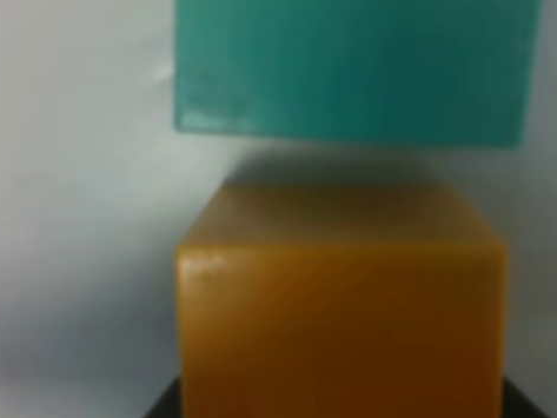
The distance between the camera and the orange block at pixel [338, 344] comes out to 8.8 centimetres.
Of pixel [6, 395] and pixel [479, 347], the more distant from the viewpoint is pixel [6, 395].
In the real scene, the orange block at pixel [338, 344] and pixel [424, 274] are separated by 1.4 centimetres, point to point.
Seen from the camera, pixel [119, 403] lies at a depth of 13.3 centimetres.
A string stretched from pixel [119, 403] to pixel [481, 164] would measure 7.8 centimetres.
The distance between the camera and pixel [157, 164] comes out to 12.1 centimetres.
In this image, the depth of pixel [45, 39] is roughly 11.7 centimetres.
